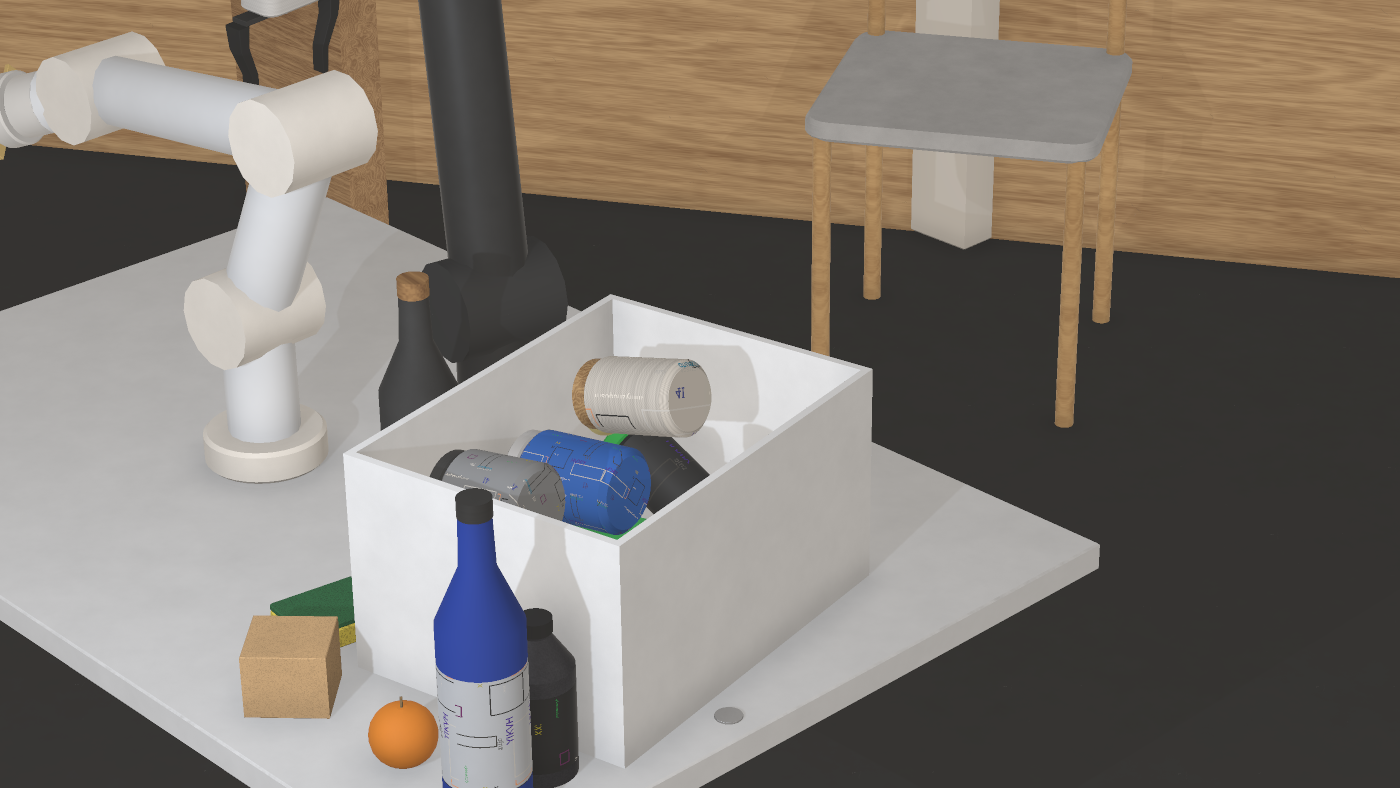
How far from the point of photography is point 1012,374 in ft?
15.808

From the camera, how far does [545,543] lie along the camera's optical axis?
2602mm

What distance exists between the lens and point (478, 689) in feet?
8.199

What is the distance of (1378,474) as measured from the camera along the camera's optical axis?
4.511 metres

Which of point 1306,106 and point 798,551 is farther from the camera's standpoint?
point 1306,106

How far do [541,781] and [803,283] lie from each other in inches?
101.65

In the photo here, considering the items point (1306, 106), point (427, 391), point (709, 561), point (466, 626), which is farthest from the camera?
point (1306, 106)

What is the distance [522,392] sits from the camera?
2901mm

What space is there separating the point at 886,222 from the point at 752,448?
2659mm

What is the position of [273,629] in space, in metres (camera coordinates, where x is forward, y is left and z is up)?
(2.744, 0.381, -0.210)

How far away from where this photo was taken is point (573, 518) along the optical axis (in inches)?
110.78

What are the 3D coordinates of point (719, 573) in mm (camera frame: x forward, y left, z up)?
(2704, -17, -158)

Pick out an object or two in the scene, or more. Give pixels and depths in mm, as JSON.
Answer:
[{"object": "coin", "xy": [728, 715], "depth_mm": 2722}, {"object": "jar", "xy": [592, 478], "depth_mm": 2787}]

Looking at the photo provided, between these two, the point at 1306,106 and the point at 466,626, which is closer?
the point at 466,626

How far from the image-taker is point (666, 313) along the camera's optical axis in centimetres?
295.8

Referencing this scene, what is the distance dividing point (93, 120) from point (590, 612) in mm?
959

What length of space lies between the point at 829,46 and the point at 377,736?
2.774 m

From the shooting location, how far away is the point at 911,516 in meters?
3.047
